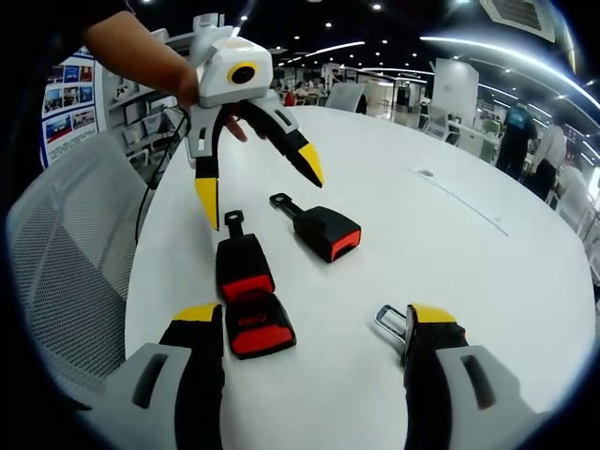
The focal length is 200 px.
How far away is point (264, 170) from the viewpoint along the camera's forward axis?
41.2 cm

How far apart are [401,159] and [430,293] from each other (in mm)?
426

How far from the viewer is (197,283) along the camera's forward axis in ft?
0.602

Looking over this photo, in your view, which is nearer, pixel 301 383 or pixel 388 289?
pixel 301 383

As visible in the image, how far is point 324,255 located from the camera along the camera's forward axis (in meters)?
0.207

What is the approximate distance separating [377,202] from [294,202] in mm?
132

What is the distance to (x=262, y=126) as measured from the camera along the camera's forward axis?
0.195m

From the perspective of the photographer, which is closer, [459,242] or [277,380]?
[277,380]

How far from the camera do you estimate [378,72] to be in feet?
16.048

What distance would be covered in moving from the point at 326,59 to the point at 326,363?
7.935m

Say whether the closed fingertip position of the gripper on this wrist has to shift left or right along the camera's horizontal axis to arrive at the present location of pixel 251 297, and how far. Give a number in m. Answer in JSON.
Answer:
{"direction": "left", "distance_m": 0.048}

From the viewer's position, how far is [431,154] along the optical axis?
1.871ft

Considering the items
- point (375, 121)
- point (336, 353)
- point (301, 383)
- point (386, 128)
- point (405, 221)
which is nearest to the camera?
point (301, 383)

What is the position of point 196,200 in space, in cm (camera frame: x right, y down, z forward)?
(-19.9, -4.0, 32.2)

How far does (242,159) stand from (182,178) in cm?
16.1

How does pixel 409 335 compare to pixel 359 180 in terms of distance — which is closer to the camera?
pixel 409 335

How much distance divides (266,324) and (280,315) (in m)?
0.014

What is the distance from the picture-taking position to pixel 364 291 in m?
0.180

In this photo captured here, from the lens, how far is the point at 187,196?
0.333 meters

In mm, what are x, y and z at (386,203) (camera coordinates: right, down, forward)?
(131, -29, 303)

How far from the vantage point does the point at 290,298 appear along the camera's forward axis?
17.6 centimetres

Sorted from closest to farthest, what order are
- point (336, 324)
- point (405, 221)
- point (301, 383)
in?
point (301, 383) → point (336, 324) → point (405, 221)

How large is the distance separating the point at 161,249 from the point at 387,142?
2.339ft

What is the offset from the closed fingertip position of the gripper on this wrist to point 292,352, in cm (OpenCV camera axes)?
(-1.4, 4.2, 0.8)

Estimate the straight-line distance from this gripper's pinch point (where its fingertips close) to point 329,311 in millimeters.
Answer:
46

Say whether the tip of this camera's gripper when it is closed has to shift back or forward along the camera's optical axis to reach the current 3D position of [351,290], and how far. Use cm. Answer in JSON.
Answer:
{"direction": "forward", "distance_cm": 5.6}

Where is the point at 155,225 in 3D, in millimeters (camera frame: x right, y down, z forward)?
(-250, 6, 262)
